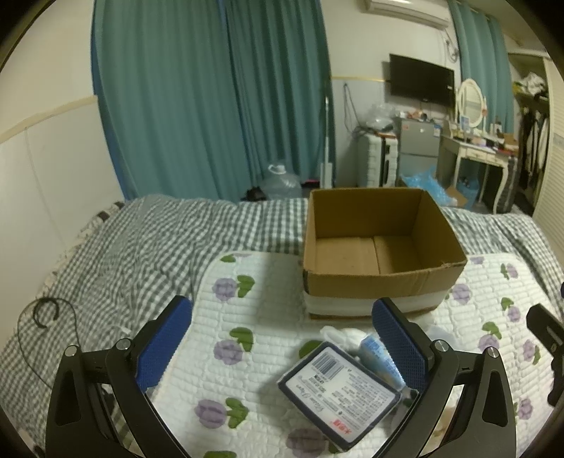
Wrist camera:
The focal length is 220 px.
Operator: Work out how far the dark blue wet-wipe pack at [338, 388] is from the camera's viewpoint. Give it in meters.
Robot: It's 0.179 meters away.
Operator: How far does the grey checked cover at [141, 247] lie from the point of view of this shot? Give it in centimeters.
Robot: Its depth is about 46.0 centimeters.
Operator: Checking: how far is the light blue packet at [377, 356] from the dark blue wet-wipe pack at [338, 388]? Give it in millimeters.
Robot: Looks like 54 millimeters.
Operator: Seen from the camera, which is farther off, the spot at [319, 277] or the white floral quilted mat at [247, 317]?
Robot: The white floral quilted mat at [247, 317] is further.
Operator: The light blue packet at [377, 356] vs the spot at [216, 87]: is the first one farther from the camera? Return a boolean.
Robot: False
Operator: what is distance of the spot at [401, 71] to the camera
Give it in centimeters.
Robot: Close to 130.9 centimeters.
